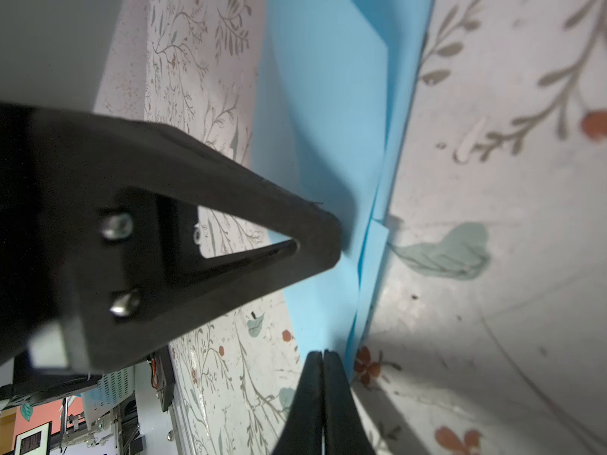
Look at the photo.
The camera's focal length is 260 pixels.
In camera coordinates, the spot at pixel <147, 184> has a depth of 6.6 centimetres.
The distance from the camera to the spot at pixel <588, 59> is 4.2 centimetres.
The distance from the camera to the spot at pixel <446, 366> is 6.7 centimetres.
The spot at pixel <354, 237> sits 8.7 centimetres from the camera.
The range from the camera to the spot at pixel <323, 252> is 8.4 centimetres.
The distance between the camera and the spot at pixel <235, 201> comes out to 7.3 centimetres.
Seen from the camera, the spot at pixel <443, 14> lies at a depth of 6.2 centimetres.
